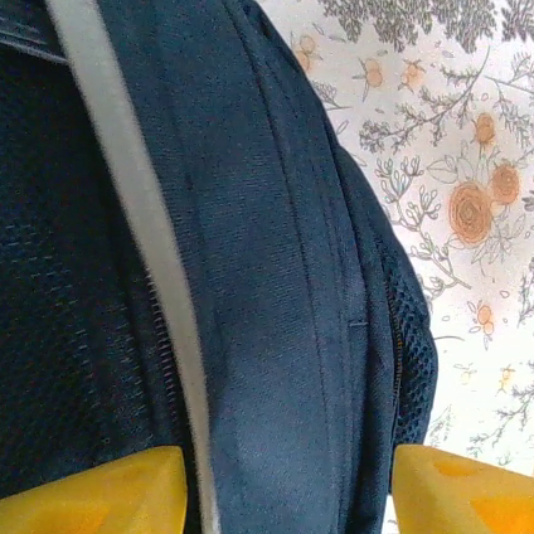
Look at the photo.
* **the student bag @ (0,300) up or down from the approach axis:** Up.
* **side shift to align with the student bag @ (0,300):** 0.053 meters left.
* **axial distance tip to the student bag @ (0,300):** 0.009 meters.
